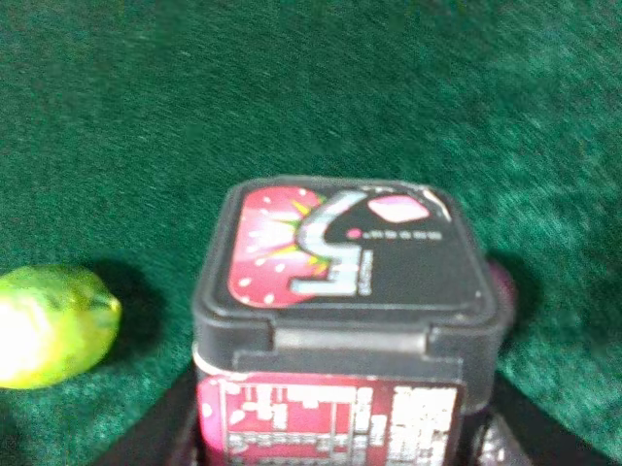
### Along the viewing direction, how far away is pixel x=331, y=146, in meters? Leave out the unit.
0.308

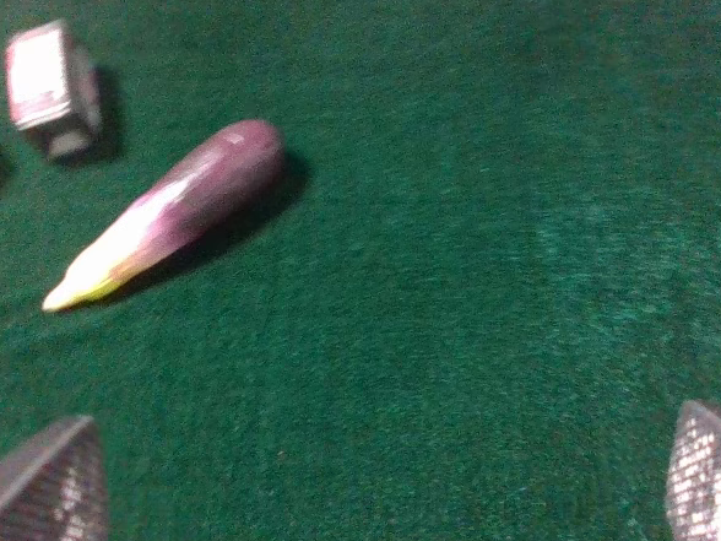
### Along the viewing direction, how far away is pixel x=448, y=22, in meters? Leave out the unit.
0.555

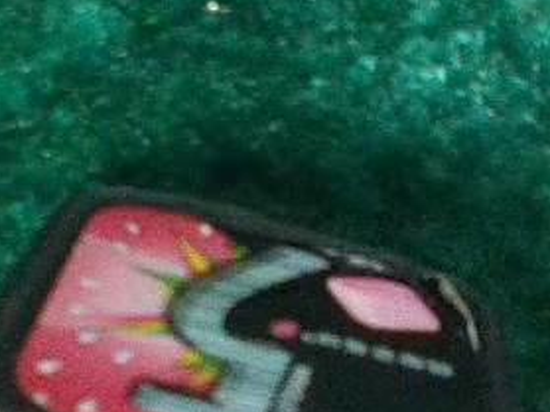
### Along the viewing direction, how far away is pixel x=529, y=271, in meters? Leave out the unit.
0.117

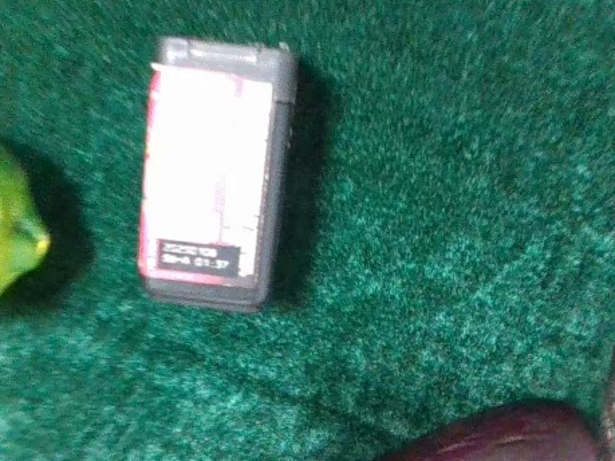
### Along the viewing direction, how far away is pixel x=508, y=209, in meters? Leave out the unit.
0.291

